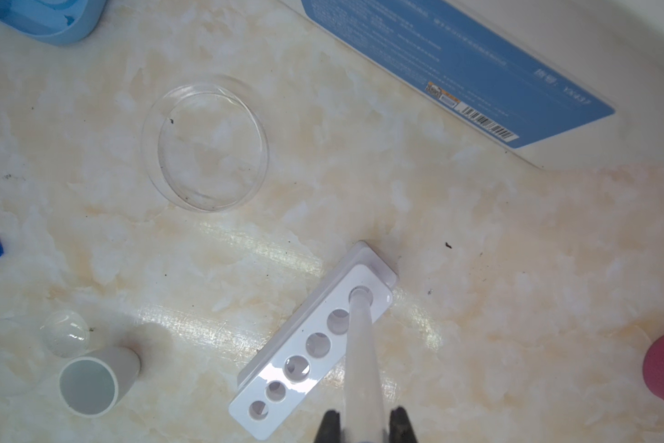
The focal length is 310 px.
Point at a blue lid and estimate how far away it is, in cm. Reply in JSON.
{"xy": [53, 8], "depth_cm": 23.0}
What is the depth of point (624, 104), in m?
0.131
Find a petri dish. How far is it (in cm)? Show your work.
Position in the image: (205, 151)
Edges: (145, 166), (263, 128)
Apparent size = √((263 − 145)² + (166 − 128)²) = 124 px
True size ≈ 9.9 cm
Distance = focal length × true size / apparent size = 310 × 9.9 / 124 = 24.8 cm
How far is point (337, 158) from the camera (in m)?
0.251
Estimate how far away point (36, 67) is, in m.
0.236
